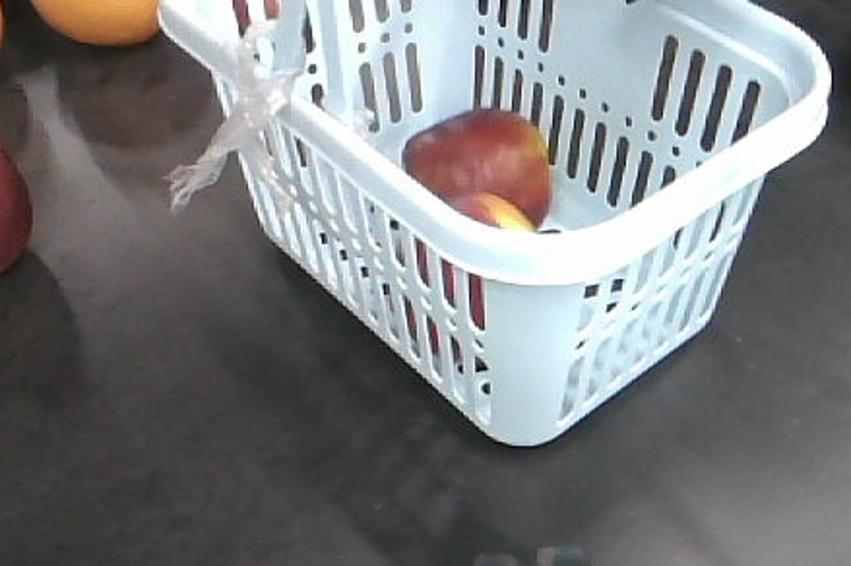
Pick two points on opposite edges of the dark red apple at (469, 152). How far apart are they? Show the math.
Real size ≈ 7.5 cm
Endpoints: (413, 136), (549, 176)
Size in the image = √((549 − 413)² + (176 − 136)²) = 142 px
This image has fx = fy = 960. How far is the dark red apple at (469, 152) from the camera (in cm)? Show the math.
Depth = focal length × real size / size in the image = 960 × 7.5 / 142 = 50.7 cm
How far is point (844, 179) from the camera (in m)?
0.59
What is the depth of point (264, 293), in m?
0.51
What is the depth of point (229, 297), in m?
0.51
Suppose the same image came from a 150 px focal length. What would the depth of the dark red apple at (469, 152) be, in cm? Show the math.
Depth = focal length × real size / size in the image = 150 × 7.5 / 142 = 7.9 cm
